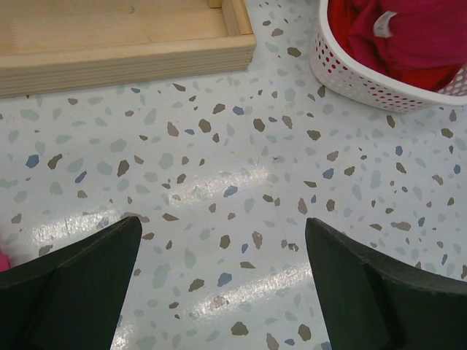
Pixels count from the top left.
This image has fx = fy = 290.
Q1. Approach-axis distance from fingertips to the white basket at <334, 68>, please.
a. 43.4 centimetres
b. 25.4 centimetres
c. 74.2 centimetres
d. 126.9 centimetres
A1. b

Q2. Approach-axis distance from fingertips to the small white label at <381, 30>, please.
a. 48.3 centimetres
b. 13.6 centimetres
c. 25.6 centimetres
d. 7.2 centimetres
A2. c

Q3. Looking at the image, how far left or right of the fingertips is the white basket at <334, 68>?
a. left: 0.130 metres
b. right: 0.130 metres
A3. b

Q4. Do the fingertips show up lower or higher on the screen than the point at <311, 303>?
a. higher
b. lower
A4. a

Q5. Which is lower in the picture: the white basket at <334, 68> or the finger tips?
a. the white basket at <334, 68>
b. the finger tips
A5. b

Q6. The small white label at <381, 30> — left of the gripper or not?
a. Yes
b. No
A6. b

